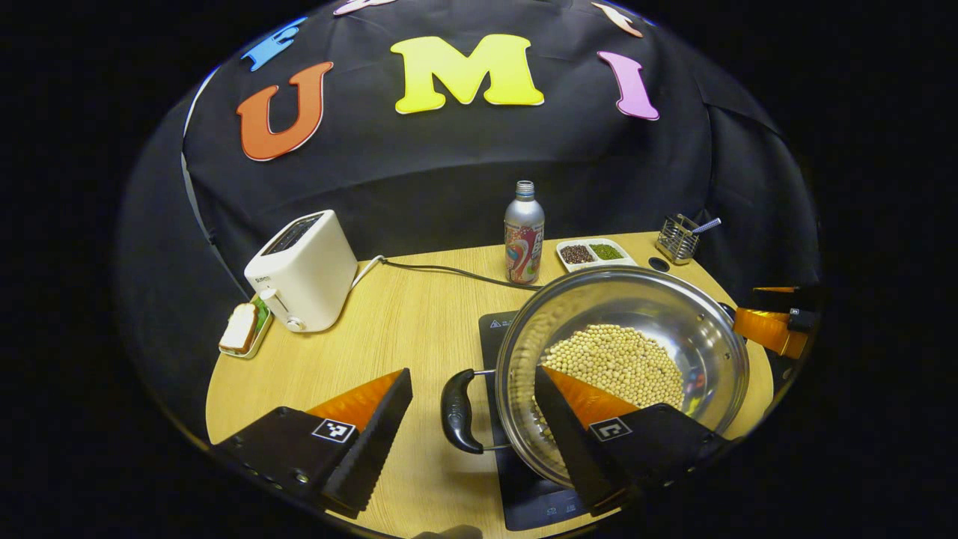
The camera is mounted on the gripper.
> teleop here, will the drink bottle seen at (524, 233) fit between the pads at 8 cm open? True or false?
true
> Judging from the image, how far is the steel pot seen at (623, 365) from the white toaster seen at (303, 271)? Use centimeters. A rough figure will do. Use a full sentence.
Taking depth into account, the steel pot seen at (623, 365) and the white toaster seen at (303, 271) are 42 cm apart.
